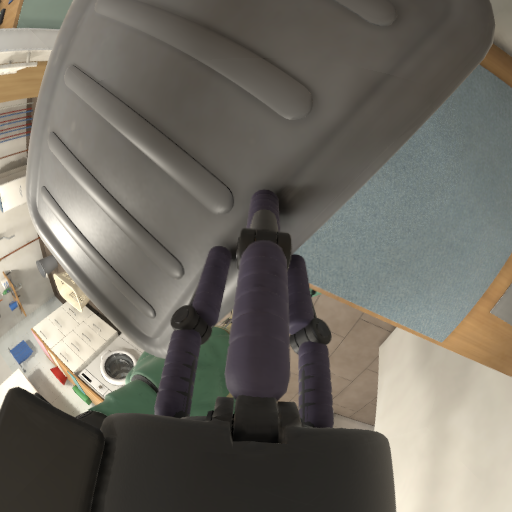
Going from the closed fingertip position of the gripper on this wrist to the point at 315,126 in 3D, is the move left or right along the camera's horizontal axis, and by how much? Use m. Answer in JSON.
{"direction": "right", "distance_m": 0.026}

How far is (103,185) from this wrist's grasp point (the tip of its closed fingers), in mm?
130

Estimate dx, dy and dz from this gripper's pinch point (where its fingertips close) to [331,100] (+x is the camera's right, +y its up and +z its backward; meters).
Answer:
(0.032, 0.068, 0.037)

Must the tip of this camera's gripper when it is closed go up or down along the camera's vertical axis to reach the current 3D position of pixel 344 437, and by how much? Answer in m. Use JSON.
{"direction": "down", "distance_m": 0.033}

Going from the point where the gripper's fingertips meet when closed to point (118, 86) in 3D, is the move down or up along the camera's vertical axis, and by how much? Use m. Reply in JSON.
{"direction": "up", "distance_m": 0.109}

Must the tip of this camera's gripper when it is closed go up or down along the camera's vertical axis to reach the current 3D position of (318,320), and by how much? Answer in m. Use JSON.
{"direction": "down", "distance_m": 0.031}

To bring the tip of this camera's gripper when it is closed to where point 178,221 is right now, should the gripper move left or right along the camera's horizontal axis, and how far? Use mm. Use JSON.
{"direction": "left", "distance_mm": 49}

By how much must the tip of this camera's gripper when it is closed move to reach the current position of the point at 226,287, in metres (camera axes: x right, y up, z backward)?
(-0.020, -0.020, -0.025)

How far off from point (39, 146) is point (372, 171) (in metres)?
0.28

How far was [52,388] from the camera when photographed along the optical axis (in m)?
2.19

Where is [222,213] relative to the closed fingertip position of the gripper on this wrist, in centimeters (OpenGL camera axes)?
(-2.0, 2.3, -0.5)

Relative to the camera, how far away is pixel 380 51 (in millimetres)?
75

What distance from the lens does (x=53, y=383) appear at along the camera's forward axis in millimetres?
2250

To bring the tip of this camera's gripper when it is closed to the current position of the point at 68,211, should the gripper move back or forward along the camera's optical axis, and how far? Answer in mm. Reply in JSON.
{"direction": "forward", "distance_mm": 59}

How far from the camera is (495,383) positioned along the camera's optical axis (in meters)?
0.44

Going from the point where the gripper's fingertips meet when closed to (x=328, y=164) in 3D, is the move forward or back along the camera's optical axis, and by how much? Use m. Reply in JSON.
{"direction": "back", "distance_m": 0.026}

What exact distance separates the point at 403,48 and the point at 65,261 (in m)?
0.33

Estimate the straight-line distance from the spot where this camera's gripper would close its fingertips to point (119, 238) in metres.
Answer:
0.12

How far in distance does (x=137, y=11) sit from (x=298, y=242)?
176 mm

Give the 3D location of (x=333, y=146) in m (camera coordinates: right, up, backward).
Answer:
(0.034, 0.048, -0.100)
